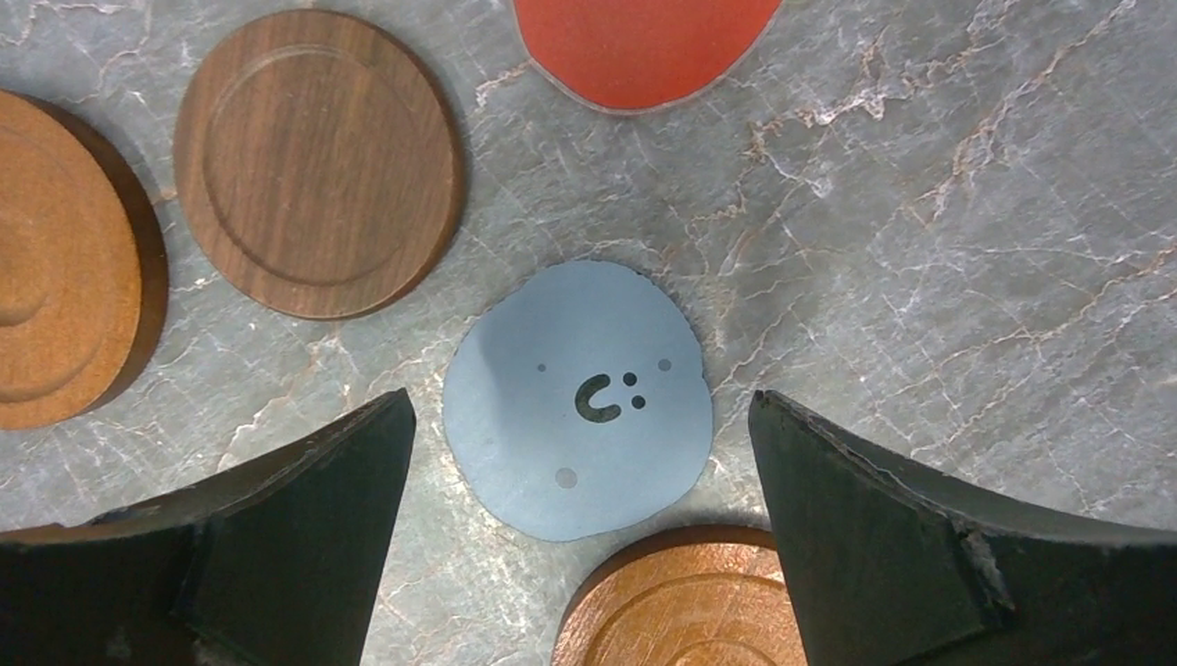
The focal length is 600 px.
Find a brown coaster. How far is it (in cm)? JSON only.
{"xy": [321, 183], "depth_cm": 17.7}
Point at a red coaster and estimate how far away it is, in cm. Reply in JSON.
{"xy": [634, 52], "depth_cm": 16.7}
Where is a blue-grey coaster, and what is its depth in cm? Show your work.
Location: (578, 396)
Edge pixels: (449, 443), (700, 359)
Size in the image = √((700 - 449)² + (443 - 359)²) = 265 px
Real size ≈ 8.3 cm
Depth = focal length × real size / size in the image = 600 × 8.3 / 265 = 18.8 cm
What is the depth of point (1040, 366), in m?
0.170
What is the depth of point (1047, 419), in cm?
17.2
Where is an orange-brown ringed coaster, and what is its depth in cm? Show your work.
Location: (83, 260)
Edge pixels: (83, 124), (83, 411)
Size in the image = 411 - 124 = 287 px
Real size ≈ 9.0 cm
Depth = focal length × real size / size in the image = 600 × 9.0 / 287 = 18.8 cm
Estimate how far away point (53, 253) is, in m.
0.189
